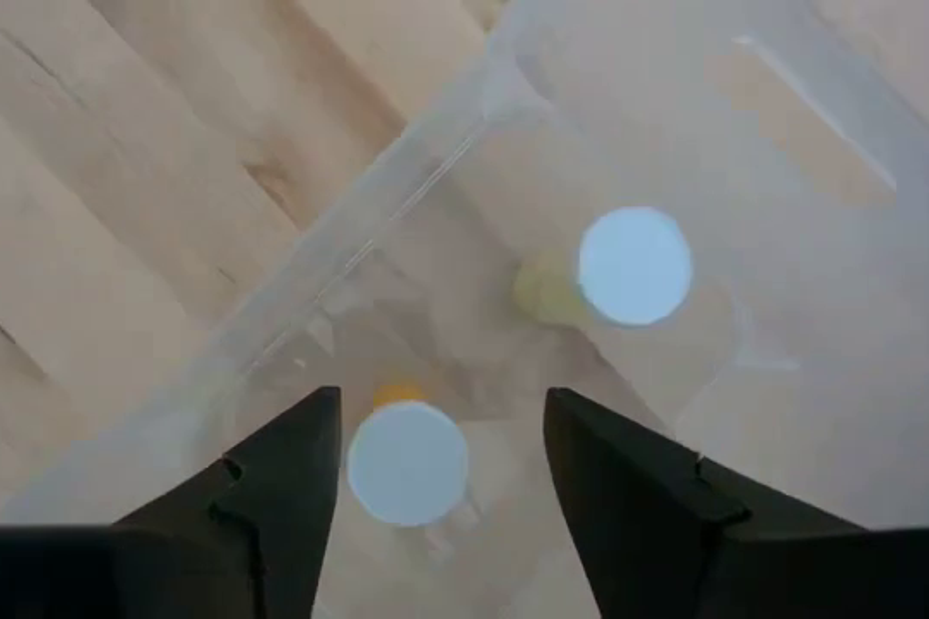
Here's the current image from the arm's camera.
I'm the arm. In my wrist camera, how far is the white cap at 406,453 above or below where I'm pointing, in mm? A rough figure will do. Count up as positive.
-18
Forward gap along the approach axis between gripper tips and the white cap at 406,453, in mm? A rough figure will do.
10
